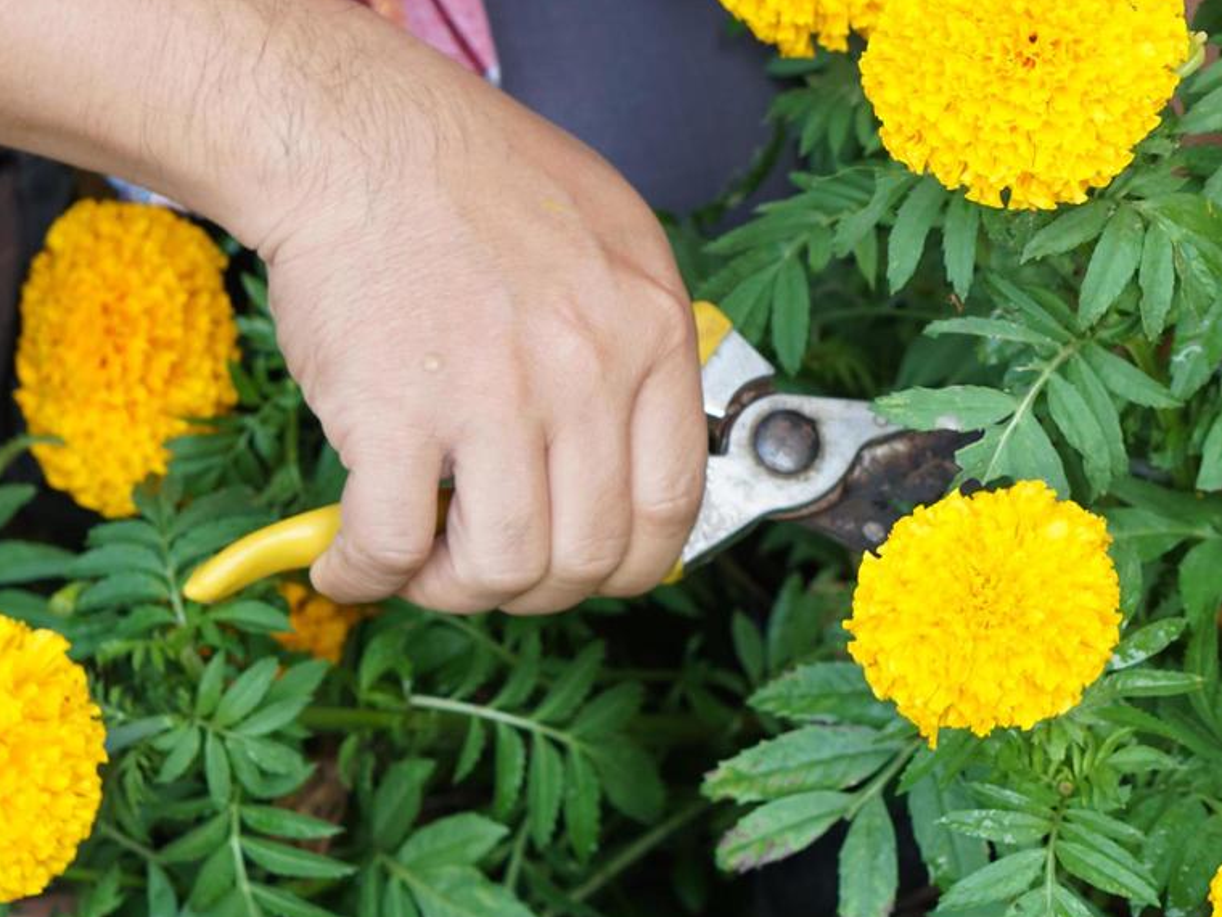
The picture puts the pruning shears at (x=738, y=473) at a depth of 80.8 centimetres.
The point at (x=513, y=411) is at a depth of 76.7 centimetres.
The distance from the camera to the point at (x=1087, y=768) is 74.3 centimetres.
